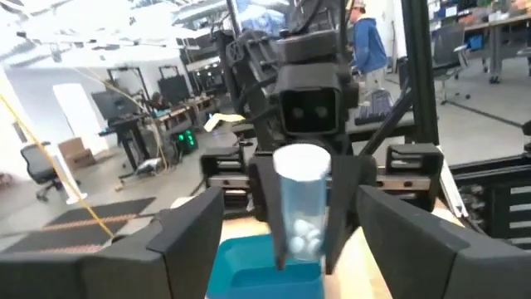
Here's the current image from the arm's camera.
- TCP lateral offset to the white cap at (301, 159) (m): 0.007 right
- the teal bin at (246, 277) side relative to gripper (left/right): left
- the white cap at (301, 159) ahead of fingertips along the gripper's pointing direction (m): 0.028
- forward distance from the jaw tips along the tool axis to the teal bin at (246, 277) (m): 0.282
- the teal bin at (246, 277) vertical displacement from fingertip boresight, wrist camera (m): 0.325 down
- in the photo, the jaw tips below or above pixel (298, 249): above
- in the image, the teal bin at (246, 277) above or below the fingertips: below
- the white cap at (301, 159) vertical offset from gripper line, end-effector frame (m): 0.006 up
